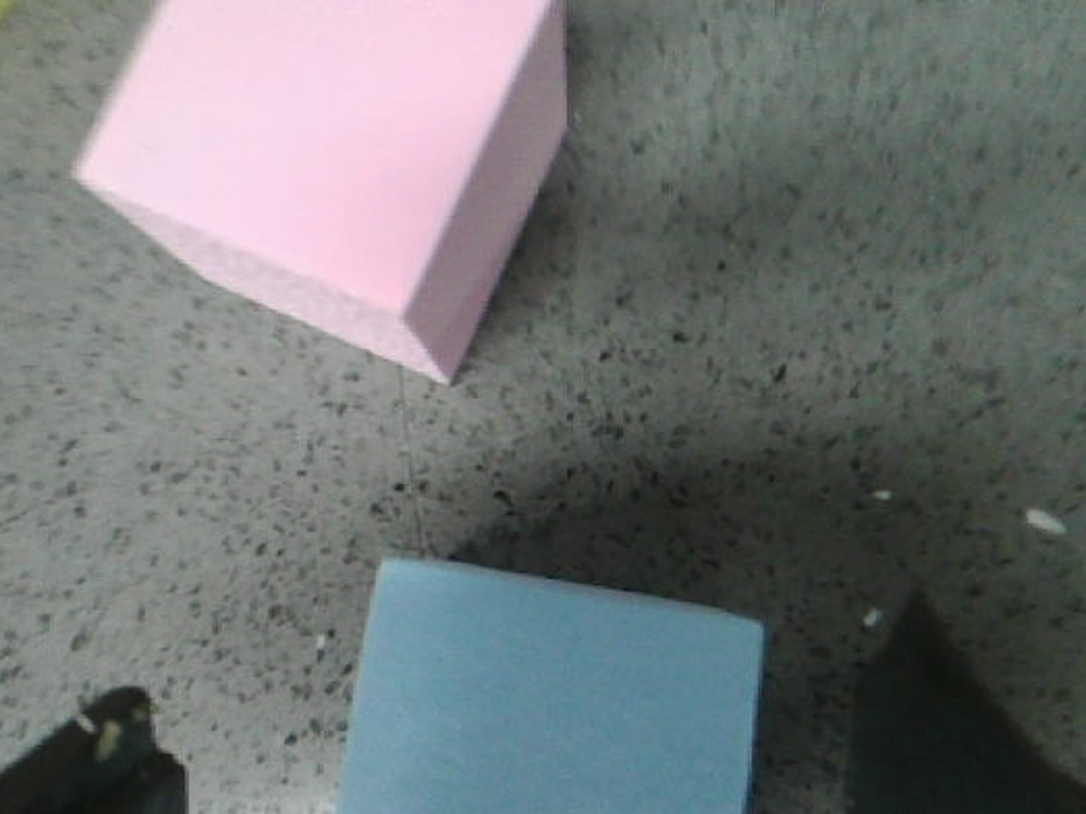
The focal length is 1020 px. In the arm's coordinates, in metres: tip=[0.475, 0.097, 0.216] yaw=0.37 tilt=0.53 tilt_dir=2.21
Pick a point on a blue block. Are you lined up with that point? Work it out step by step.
Blue block: at (543, 794)
Spot straight below the gripper: (547, 726)
Gap right in the image ≈ -0.001 m
Gap up in the image ≈ -0.009 m
Image right, in the arm's axes = (cos(yaw), sin(yaw)) = (cos(0.37), sin(0.37)) = (0.932, 0.362)
Image up, in the arm's axes = (-sin(yaw), cos(yaw)) = (-0.362, 0.932)
Move = gap right · image right + gap up · image up = -0.001 · (0.932, 0.362) + (-0.009) · (-0.362, 0.932) = (0.002, -0.009) m
New position = tip + move = (0.475, 0.097) + (0.002, -0.009) = (0.477, 0.088) m
Length of the move = √(0.002² + (-0.009)²) = 0.009 m
Lined up (within 0.02 m)? 0.009 < 0.02, so yes
